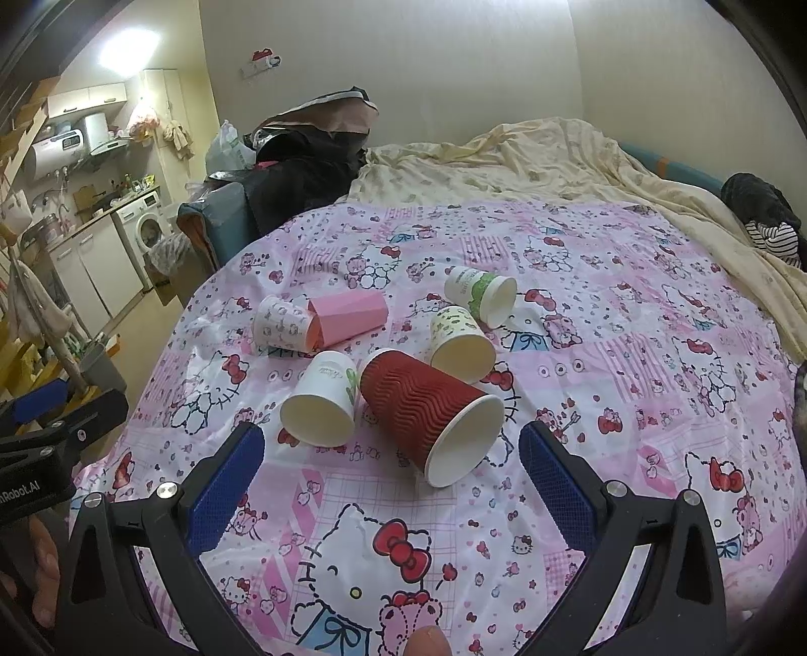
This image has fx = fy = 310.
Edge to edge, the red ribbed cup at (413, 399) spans 6.9 cm.
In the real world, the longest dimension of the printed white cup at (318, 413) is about 9.6 cm.
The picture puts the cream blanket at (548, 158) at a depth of 108.0 cm.
